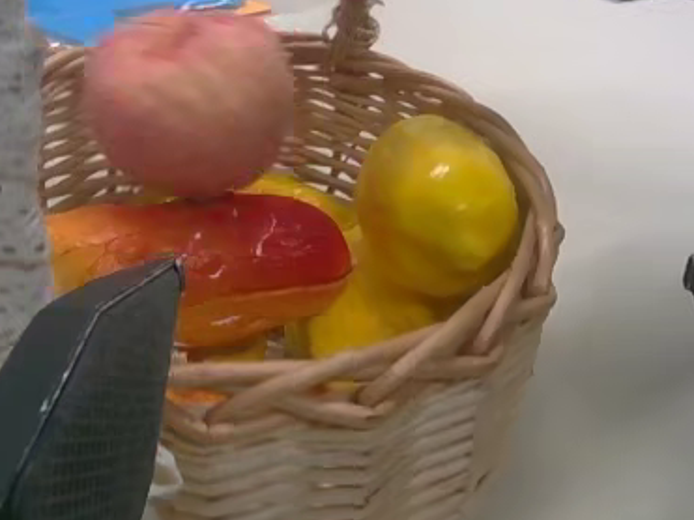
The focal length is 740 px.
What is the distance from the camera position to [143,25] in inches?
8.90

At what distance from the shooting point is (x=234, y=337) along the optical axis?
0.729 feet

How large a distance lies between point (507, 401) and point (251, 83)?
4.66 inches

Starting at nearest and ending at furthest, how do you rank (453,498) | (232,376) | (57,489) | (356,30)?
(57,489) < (232,376) < (453,498) < (356,30)

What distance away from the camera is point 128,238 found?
21.5 centimetres

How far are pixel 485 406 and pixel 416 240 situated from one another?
67mm

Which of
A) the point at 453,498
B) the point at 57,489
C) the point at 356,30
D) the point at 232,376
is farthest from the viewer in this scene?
the point at 356,30

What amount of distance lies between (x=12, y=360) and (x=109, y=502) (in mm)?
17

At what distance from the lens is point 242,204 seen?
23.0 centimetres

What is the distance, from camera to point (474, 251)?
0.23 metres

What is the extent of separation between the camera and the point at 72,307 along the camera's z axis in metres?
0.08

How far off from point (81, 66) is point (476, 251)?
160mm

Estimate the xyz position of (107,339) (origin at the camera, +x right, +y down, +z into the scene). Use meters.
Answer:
(-0.024, 0.008, 0.075)

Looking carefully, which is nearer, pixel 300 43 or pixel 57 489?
pixel 57 489

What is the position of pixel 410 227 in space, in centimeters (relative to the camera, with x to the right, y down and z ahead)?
(2.0, -1.1, 23.9)

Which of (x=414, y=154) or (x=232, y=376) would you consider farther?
(x=414, y=154)

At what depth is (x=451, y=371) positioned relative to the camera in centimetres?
16.9

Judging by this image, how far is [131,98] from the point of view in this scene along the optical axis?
21.4 cm

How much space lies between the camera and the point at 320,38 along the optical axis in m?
0.29

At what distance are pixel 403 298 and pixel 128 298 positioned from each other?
6.80 inches

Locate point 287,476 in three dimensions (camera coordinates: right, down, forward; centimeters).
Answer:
(-1.3, 4.7, 16.4)

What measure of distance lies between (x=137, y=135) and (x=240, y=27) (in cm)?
4.8

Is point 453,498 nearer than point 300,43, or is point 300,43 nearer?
point 453,498
